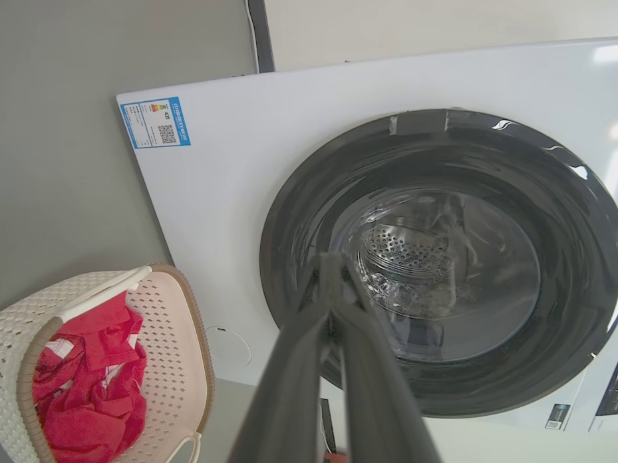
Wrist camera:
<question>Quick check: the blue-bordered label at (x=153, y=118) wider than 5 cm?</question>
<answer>Yes.</answer>
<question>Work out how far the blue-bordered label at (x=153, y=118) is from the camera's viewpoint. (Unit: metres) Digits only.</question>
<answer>0.468</answer>
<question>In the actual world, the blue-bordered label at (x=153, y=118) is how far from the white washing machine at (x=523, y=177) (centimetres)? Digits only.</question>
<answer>51.2</answer>
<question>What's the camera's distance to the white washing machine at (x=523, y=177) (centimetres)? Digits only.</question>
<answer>38.7</answer>
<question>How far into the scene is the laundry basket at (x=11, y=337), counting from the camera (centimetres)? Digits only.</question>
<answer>28.7</answer>
